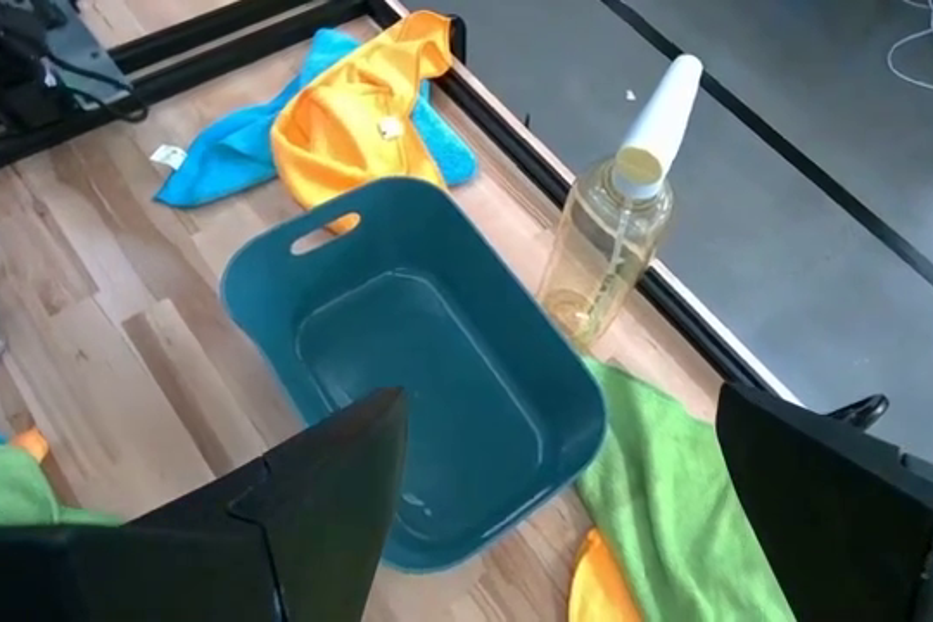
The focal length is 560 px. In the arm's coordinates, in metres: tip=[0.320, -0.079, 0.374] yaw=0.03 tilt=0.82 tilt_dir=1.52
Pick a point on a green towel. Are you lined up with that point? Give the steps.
Green towel: pixel (653, 486)
Going straight down, the gripper lands at: (496, 531)
Gap right in the image ≈ 0.137 m
Gap up in the image ≈ 0.046 m
Image right, in the arm's axes = (cos(yaw), sin(yaw)) = (cos(0.03), sin(0.03)) = (1.000, 0.030)
Image up, in the arm's axes = (-sin(yaw), cos(yaw)) = (-0.030, 1.000)
Move = gap right × image right + gap up × image up = 0.137 × (1.000, 0.030) + 0.046 × (-0.030, 1.000) = (0.136, 0.050) m
Goal = tip + move = (0.320, -0.079) + (0.136, 0.050) = (0.456, -0.029) m
Distance to move = √(0.136² + 0.050²) = 0.145 m
Lined up (within 0.02 m)? 0.145 ≥ 0.02, so no
